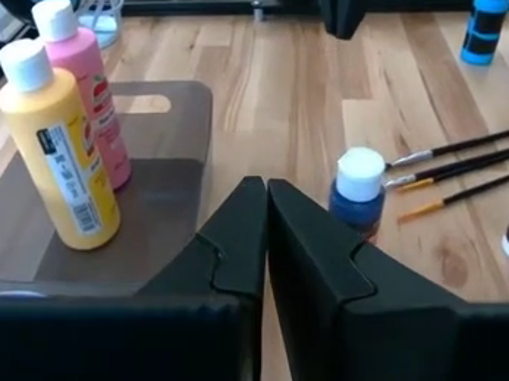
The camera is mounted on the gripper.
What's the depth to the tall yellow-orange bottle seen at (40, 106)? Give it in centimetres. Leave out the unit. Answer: 28.4
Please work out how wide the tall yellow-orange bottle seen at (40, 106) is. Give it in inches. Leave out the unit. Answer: 1.8
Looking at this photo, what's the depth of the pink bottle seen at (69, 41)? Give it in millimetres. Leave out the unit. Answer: 338
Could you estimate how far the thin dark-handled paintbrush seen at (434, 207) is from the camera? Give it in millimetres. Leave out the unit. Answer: 375
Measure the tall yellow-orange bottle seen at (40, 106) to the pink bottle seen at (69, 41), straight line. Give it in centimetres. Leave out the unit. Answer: 7.2
